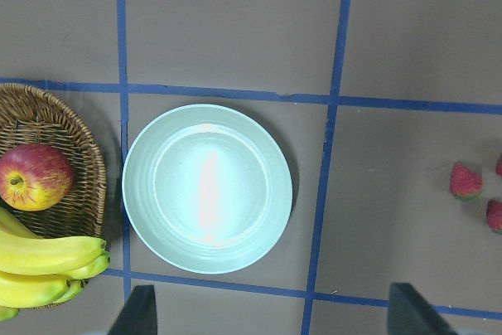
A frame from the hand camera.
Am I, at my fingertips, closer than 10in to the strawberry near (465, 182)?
no
